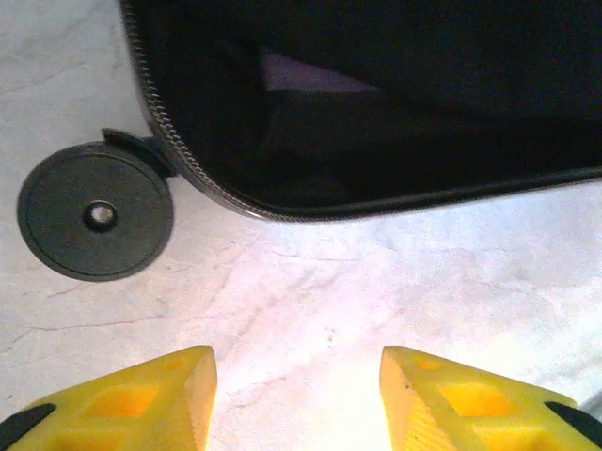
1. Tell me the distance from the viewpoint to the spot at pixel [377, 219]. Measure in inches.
It's about 9.7 in away.
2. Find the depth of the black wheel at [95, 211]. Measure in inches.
Close to 5.9 in.
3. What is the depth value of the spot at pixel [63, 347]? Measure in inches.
Maybe 7.2 in.
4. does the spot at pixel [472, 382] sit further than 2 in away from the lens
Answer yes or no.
yes
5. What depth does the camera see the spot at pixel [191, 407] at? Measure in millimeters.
It's about 73 mm away.
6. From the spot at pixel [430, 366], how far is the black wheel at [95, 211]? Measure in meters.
Looks like 0.138 m.
